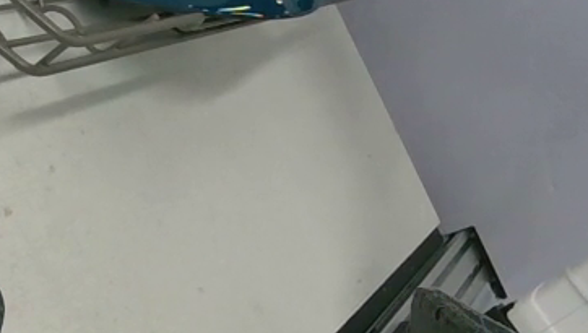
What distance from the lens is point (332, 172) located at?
0.65 metres

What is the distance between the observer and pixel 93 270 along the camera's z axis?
0.41 meters

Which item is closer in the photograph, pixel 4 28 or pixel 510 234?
pixel 4 28

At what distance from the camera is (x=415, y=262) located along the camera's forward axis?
0.71m

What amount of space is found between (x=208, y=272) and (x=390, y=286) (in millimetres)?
238

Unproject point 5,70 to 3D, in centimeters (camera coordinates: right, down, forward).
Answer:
(-17.2, -5.7, 40.9)

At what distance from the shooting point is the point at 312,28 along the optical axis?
713 millimetres

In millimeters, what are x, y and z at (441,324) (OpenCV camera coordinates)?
(26, 28, 127)

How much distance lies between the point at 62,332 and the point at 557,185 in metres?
0.57

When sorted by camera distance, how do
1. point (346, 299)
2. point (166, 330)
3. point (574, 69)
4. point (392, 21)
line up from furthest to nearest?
point (392, 21)
point (574, 69)
point (346, 299)
point (166, 330)

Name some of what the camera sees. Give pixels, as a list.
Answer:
- rack (28, 34)

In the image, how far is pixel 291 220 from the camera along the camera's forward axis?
578 mm

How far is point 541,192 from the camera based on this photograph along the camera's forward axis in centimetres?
77.5

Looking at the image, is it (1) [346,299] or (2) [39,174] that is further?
(1) [346,299]

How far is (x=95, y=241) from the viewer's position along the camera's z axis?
0.41 metres

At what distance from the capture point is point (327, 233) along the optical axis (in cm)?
61.0

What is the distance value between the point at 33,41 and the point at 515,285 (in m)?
0.61

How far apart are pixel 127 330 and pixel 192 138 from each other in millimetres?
162
